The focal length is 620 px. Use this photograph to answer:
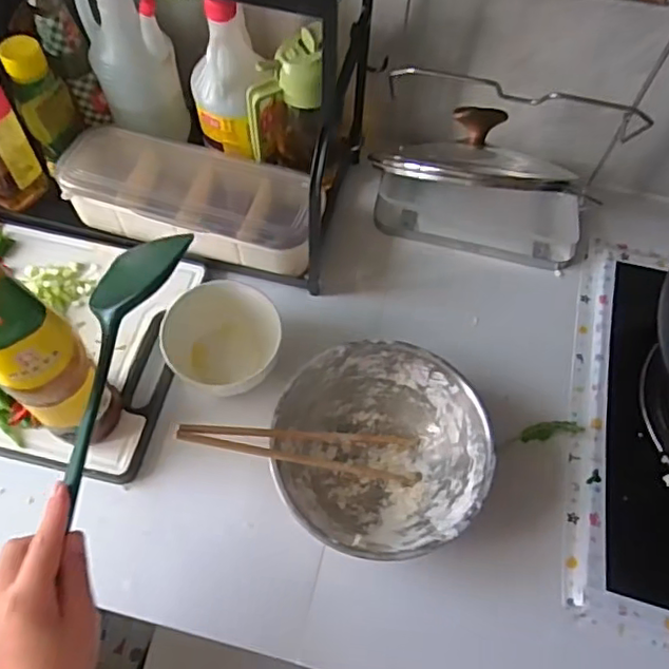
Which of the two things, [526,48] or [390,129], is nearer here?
[526,48]

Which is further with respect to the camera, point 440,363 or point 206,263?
point 206,263

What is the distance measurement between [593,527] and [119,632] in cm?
108.0

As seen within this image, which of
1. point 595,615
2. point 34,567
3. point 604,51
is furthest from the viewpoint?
point 604,51

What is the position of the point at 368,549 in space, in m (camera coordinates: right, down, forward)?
(0.028, 0.177, 0.512)

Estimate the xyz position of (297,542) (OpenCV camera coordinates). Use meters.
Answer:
(-0.034, 0.191, 0.568)

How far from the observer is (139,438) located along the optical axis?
1.975 feet

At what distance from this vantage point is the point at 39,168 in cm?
74.5

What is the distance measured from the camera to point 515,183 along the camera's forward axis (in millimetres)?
636

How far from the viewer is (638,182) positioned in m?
0.774

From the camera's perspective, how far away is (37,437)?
598 mm

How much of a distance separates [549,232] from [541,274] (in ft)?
0.204

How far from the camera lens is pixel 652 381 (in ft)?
2.146

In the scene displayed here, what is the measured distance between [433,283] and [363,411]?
0.190 metres

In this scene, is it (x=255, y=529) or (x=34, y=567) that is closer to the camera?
(x=34, y=567)

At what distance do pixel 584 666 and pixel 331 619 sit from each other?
0.734ft

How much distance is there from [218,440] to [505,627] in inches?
12.25

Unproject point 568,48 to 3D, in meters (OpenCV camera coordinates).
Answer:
(0.253, -0.310, 0.671)

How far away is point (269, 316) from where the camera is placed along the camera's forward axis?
0.620 metres

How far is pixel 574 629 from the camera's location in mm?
553

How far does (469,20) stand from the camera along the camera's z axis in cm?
66.2

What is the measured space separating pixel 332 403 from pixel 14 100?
0.475 m

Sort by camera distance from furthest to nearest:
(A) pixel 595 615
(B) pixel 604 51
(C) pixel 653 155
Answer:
1. (C) pixel 653 155
2. (B) pixel 604 51
3. (A) pixel 595 615
